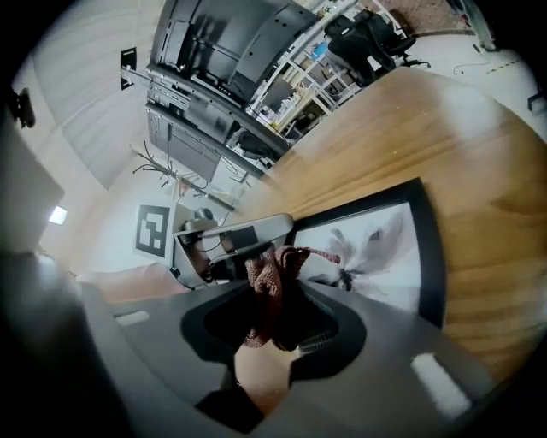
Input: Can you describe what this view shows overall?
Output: A wide-angle, tilted view looks past a gripper at a wooden table with a black-framed picture of a pale flower on it. A piece of reddish fabric is at the gripper's jaws. Behind the table is a room with shelves, dark office chairs and a black-and-white square marker on the wall.
Input: Quick check: how far is the surface at (302,178) from the reddish cloth at (267,278)?
Output: Somewhere around 22.0 centimeters.
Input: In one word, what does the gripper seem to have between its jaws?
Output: Cloth
Input: What depth would a depth sensor at the camera report for the reddish cloth at (267,278)?
Output: Somewhere near 9.0 centimeters.
Input: In this picture, how far from the camera is the surface at (304,113)?
Output: I'd estimate 247.6 centimeters.
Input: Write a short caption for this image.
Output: Gripper with reddish cloth over a framed flower picture
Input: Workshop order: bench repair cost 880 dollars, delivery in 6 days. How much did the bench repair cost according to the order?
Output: The bench repair cost 880 dollars.
